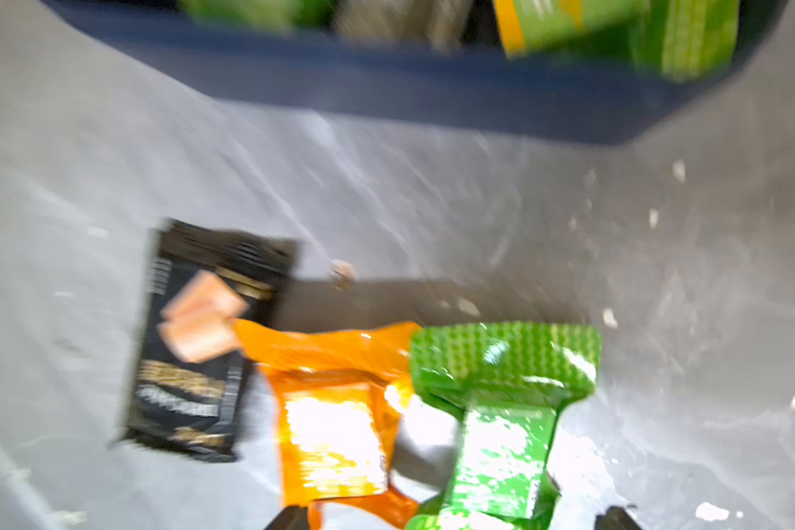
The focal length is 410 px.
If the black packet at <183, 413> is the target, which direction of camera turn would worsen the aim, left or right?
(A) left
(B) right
(B) right

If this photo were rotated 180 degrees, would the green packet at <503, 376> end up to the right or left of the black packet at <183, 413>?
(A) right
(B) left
(B) left

